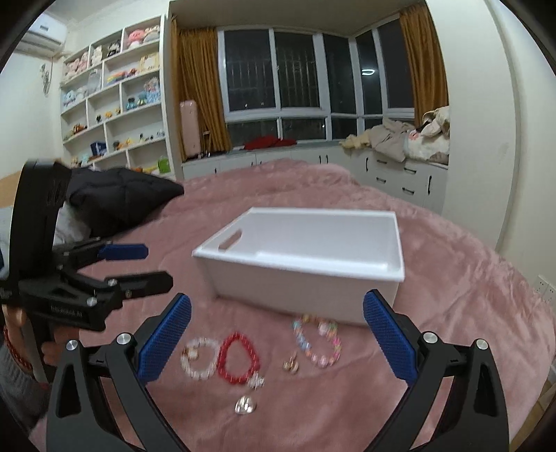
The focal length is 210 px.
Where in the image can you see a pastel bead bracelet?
[318,339]

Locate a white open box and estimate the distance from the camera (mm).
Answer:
[306,257], 426 mm

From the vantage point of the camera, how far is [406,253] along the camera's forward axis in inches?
14.08

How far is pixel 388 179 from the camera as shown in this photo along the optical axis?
168.1 centimetres

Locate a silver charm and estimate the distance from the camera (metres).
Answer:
(256,381), 0.197 metres

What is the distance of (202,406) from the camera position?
0.163 meters

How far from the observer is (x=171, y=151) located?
1.420 meters

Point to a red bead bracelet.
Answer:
(239, 358)

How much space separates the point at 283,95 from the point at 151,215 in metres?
2.328

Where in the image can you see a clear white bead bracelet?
(199, 358)

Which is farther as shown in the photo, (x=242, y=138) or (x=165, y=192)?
(x=242, y=138)

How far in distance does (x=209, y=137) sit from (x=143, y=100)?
90.9 centimetres

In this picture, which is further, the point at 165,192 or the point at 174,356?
the point at 165,192

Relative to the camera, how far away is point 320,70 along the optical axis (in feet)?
7.248

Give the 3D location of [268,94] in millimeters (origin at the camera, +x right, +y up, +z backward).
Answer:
(-113, 1671, -2216)

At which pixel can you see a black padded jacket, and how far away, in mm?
(118, 198), 535 mm

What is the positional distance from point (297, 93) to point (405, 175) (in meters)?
1.737

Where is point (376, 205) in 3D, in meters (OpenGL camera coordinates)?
(0.296, 0.077, -0.593)

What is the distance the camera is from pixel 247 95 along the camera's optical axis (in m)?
2.156

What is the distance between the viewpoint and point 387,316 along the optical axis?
0.082m

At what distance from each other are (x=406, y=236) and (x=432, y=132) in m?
1.171

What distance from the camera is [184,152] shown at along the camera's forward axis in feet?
6.051

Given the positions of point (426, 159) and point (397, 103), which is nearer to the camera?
point (426, 159)
